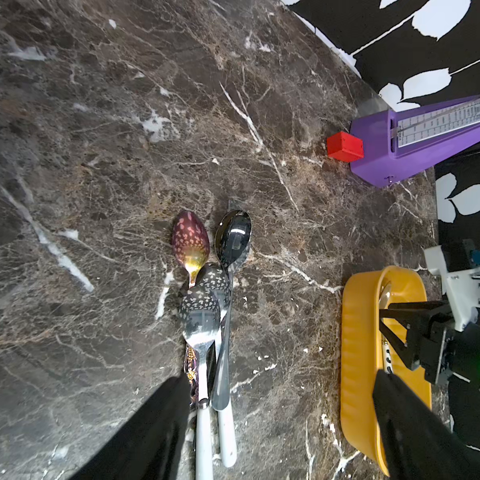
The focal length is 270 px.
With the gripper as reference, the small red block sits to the right.
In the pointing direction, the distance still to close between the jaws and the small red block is 14 inches.
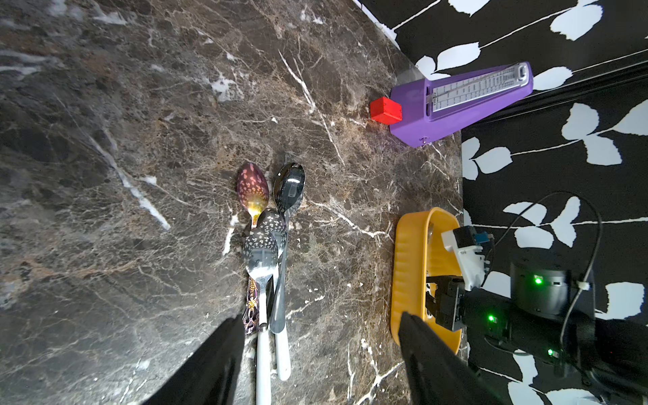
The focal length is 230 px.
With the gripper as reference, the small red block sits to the right.
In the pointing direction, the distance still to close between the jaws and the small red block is 14 inches.
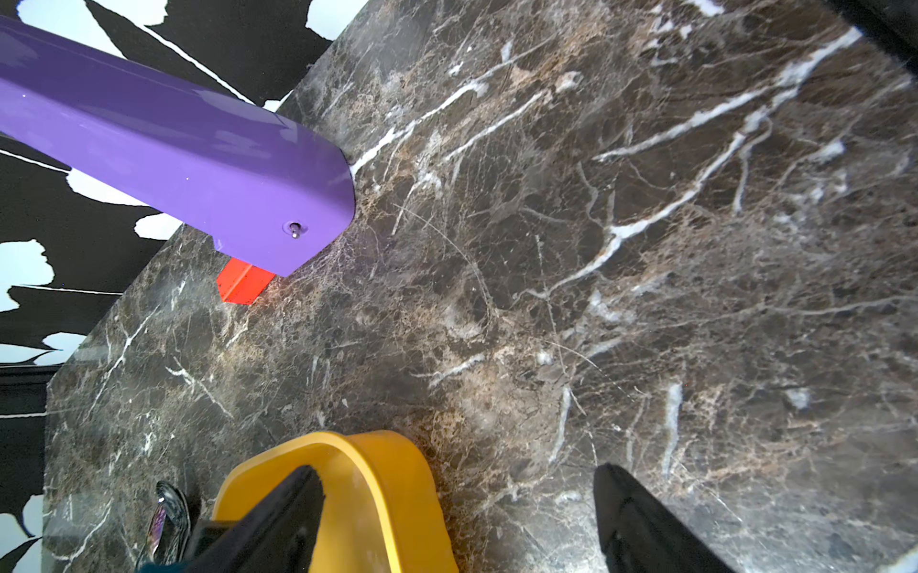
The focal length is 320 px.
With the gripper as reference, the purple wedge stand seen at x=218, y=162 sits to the left.
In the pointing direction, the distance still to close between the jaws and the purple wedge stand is 6 inches.
